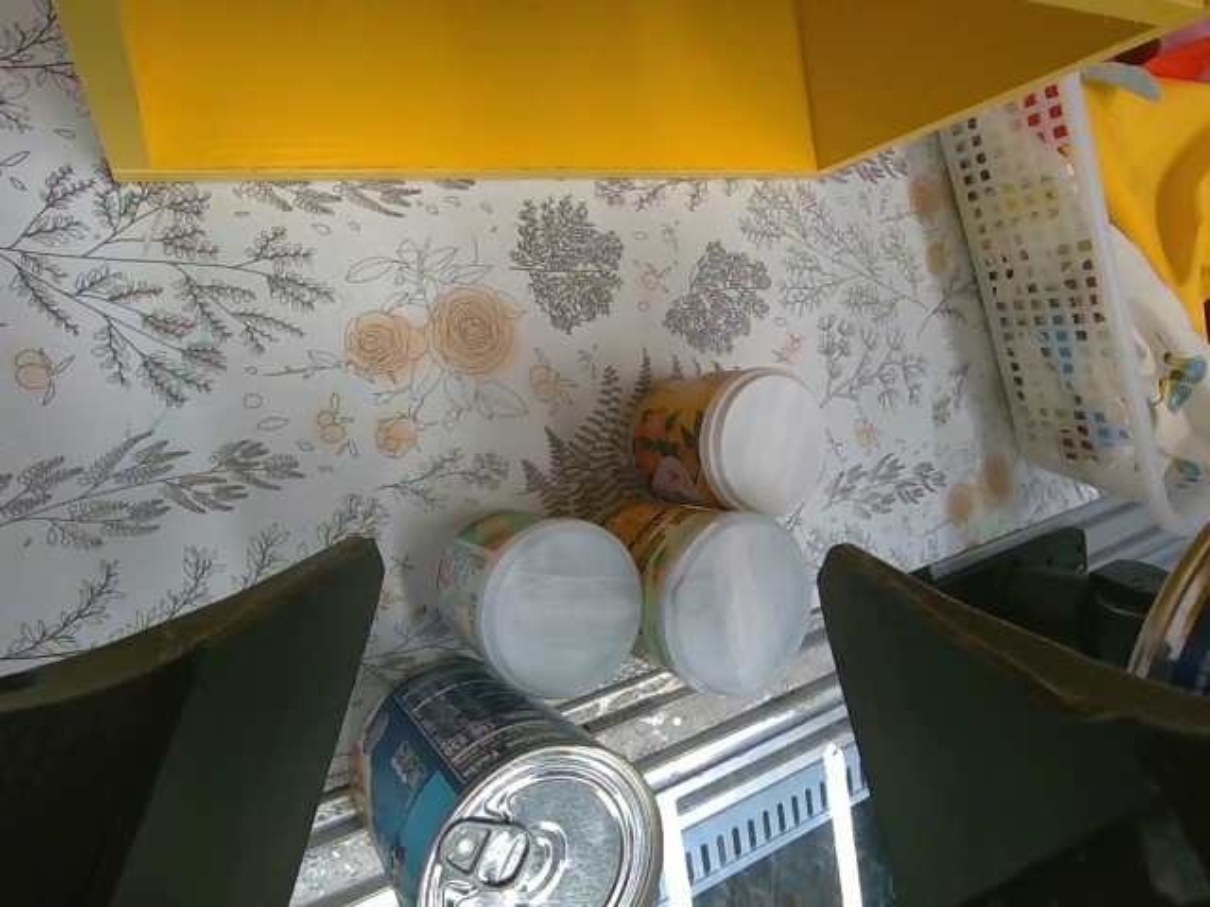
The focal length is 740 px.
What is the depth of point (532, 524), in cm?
27.7
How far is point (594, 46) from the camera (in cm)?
33.9
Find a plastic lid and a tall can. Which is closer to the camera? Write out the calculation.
Plastic lid: pixel (560, 609), depth: about 27.5 cm
Tall can: pixel (494, 804), depth: about 22.4 cm
Comparison: 22.4 < 27.5
Closer to the camera: tall can
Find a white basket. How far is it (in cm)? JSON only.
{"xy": [1031, 199], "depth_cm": 42.2}
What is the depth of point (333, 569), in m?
0.128
